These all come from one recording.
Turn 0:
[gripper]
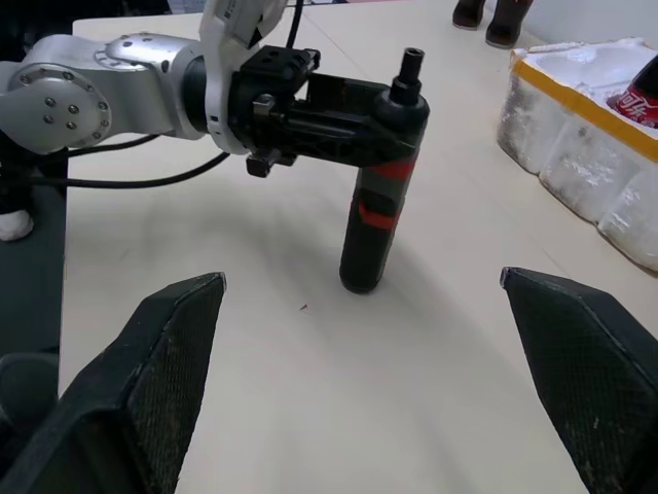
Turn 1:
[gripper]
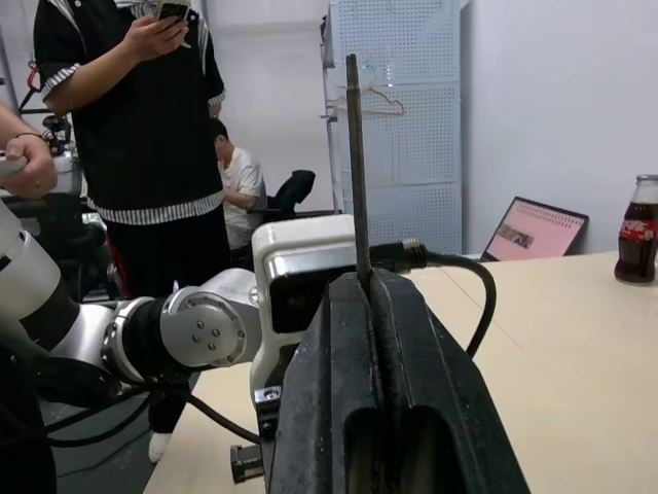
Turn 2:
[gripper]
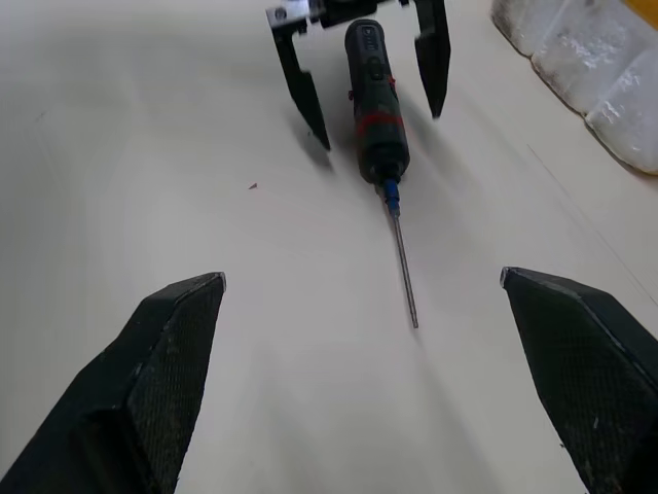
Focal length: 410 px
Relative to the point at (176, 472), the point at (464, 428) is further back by 5 inches.
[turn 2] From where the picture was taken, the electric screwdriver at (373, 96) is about 11 inches away.
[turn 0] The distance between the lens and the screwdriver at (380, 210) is 10 inches.
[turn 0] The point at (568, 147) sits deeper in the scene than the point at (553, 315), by 12 inches.
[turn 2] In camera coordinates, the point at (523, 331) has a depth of 4 inches.
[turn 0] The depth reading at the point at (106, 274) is 12 inches.
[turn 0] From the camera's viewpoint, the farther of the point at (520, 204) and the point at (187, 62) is the point at (520, 204).
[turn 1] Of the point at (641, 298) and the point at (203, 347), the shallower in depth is the point at (203, 347).
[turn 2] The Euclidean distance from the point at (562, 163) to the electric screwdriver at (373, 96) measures 7 inches.
